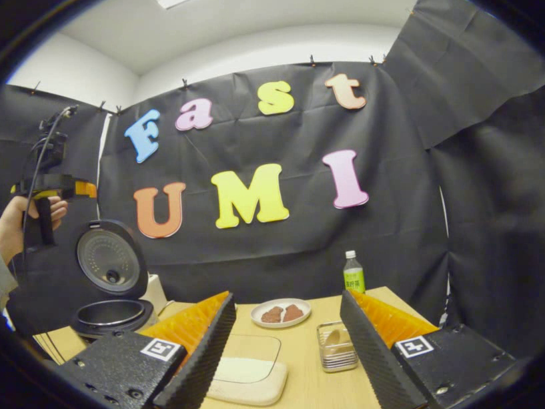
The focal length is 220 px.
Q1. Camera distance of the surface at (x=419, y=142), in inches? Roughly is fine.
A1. about 33 inches

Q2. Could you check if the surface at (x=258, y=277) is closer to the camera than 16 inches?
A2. no

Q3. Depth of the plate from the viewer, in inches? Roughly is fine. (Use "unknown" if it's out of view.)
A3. about 25 inches

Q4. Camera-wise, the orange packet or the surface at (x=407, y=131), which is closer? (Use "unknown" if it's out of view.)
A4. unknown

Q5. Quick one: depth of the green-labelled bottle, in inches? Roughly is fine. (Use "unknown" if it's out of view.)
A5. about 23 inches

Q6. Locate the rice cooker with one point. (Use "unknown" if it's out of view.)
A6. (x=112, y=285)

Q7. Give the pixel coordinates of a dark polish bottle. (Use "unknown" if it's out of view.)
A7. unknown

